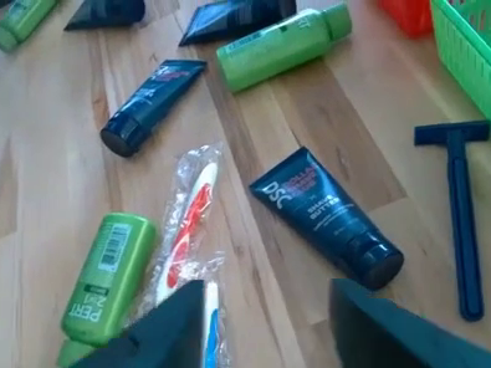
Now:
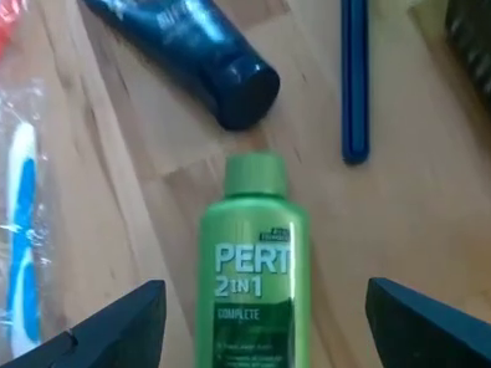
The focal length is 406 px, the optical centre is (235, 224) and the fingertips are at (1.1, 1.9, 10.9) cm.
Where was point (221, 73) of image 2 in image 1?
[360, 256]
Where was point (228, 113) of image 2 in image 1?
[365, 282]
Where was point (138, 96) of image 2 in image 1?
[290, 260]
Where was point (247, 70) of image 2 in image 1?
[380, 255]
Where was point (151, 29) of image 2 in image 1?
[302, 218]
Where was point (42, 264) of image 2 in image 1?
out of view
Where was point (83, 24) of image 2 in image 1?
[250, 208]
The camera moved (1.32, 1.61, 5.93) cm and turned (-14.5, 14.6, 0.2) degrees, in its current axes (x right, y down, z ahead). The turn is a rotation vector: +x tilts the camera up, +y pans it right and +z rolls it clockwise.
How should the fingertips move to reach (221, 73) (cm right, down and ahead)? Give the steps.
Same point in image 1: (360, 256)
Lens distortion: small
Corrected for the turn = (360, 256) rotated by (14.5, -14.6, -0.2) degrees = (253, 153)
Disparity in y = 153 - 73 = 80 px
Pixels from centre = 153 - 224 = -71 px
Depth = (focal length * move down - pixels from centre * move ahead) / disparity = (406 * 1.61 - (-71) * 5.93) / 80 = (653.66 - (-421.03)) / 80 = 1074.69 / 80 = 13.4 cm
Right of the camera = (x - centre x) * depth / focal length = (221 - 235) * 13.4 / 406 = -0.5 cm
Down from the camera = (y - centre y) * depth / focal length = (73 - 224) * 13.4 / 406 = -5.0 cm
From the fingertips = (right, down, depth) - fingertips = (-0.5, -5.0, 13.4) - (1.1, 1.9, 10.9) = (-1.6, -6.9, 2.5) cm
Would closing now pinch that exact spot? no
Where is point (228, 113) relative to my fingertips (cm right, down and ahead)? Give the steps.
Same point in image 1: (365, 282)
Lens distortion: small
Corrected for the turn = (365, 282) rotated by (14.5, -14.6, -0.2) degrees = (257, 178)
Disparity in y = 178 - 113 = 65 px
Pixels from centre = 178 - 224 = -46 px
Depth = (focal length * move down - pixels from centre * move ahead) / disparity = (406 * 1.61 - (-46) * 5.93) / 65 = (653.66 - (-272.78)) / 65 = 926.44 / 65 = 14.3 cm
Right of the camera = (x - centre x) * depth / focal length = (228 - 235) * 14.3 / 406 = -0.2 cm
Down from the camera = (y - centre y) * depth / focal length = (113 - 224) * 14.3 / 406 = -3.9 cm
From the fingertips = (right, down, depth) - fingertips = (-0.2, -3.9, 14.3) - (1.1, 1.9, 10.9) = (-1.3, -5.8, 3.4) cm
Would closing now pinch that exact spot? no
